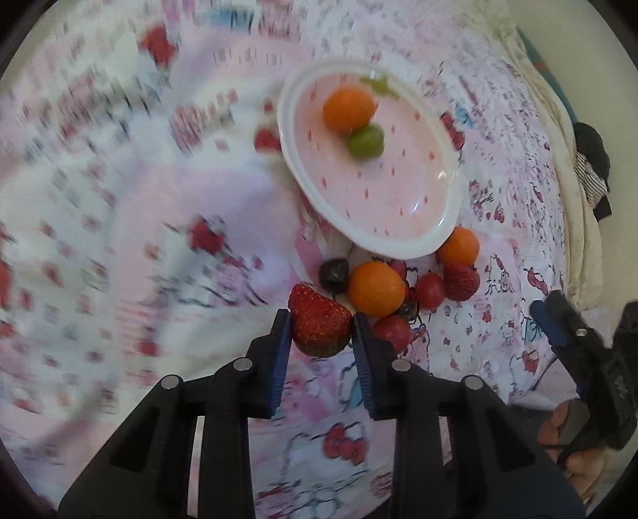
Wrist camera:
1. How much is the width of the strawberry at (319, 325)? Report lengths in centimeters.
3.4
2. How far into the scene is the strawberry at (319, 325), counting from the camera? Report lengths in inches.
4.4
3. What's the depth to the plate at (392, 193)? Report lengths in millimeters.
217
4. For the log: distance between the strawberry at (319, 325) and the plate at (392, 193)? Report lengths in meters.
0.155
